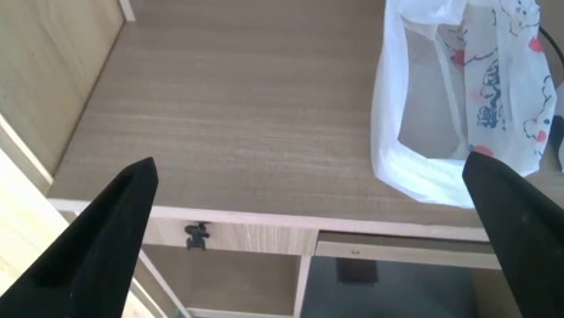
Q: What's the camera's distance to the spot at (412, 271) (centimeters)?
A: ~112.7 cm
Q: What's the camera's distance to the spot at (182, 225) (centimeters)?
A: ~47.6 cm
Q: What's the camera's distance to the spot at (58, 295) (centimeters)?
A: ~7.5 cm
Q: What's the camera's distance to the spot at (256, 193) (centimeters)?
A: ~44.5 cm
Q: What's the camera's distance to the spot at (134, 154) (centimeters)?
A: ~46.9 cm
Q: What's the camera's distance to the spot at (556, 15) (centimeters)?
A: ~67.1 cm
